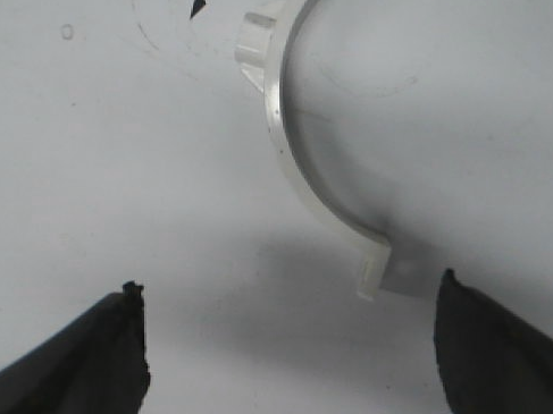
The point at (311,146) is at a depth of 21.0 cm.
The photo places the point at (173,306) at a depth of 22.1 cm.
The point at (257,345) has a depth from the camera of 22.1 cm.
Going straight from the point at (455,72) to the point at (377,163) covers 4.4 cm.
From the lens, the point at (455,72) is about 20.3 cm away.
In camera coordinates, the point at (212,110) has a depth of 21.1 cm.
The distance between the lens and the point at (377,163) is 20.8 cm.
